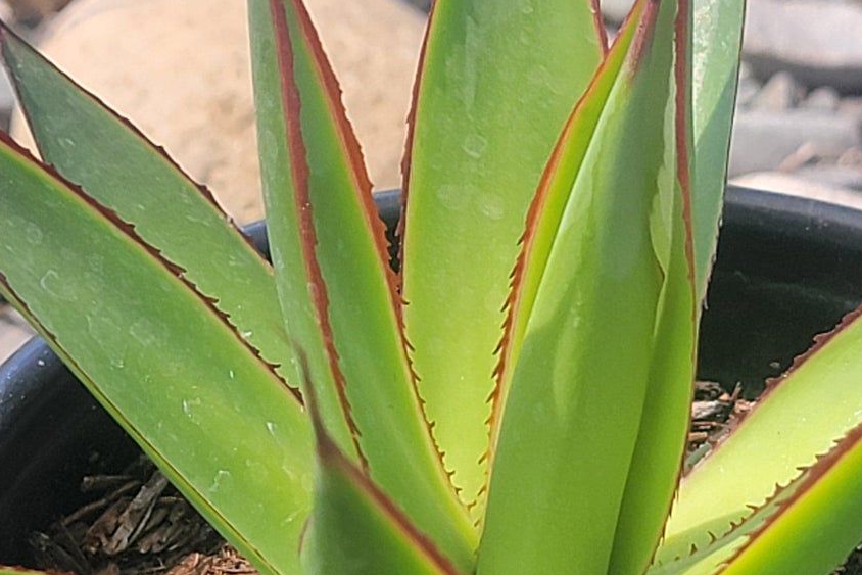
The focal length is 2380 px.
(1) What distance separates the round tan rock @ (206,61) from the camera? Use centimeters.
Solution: The depth is 79.9 cm.
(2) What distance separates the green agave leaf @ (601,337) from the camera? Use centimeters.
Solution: The depth is 40.7 cm.
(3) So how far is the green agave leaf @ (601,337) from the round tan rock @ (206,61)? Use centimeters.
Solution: Best guess: 42.6 cm.
